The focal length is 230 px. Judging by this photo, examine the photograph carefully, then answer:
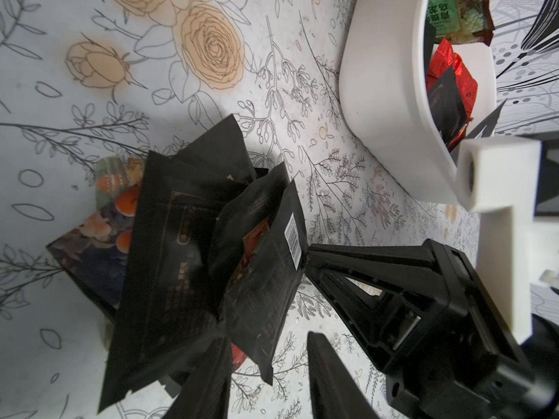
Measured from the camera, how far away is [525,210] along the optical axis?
10.7cm

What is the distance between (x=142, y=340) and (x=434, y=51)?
0.32 metres

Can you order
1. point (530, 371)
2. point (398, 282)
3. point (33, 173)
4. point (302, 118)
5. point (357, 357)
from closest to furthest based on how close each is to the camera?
1. point (33, 173)
2. point (530, 371)
3. point (398, 282)
4. point (302, 118)
5. point (357, 357)

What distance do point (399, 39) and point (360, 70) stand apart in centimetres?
2.9

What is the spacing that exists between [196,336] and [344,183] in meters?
0.16

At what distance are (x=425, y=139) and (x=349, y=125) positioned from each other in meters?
0.06

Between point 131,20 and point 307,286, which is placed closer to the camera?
point 131,20

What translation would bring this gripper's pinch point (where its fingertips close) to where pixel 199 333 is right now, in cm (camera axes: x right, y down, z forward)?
(-2.8, -0.2, 0.2)

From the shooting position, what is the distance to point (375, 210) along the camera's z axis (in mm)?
251

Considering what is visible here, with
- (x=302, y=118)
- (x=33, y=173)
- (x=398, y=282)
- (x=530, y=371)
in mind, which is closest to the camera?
(x=33, y=173)

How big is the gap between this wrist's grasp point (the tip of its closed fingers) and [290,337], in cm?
8.8

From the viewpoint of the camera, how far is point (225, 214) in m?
0.10

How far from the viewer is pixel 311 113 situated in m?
0.18

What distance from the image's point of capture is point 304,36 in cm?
16.8

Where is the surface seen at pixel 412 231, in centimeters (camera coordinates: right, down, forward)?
(17.3, 2.8, 32.3)

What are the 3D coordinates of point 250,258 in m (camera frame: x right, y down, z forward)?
(-0.014, 0.021, 0.108)

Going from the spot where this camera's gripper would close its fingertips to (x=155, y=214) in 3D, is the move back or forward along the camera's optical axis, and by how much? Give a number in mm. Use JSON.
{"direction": "back", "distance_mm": 19}

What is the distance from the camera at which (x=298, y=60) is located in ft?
0.54

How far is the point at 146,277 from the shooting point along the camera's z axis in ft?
0.25

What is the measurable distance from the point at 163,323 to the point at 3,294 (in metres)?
0.05

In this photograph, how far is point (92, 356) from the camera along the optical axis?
92mm

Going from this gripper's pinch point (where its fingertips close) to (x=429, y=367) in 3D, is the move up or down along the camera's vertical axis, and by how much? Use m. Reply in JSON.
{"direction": "down", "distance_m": 0.026}

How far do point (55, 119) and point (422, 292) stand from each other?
18.0 cm

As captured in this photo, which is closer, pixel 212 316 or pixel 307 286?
pixel 212 316

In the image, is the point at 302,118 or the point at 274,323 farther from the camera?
the point at 302,118

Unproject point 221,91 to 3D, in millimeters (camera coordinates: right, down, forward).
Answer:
(-32, -60, 127)

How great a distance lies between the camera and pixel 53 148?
8.1 cm
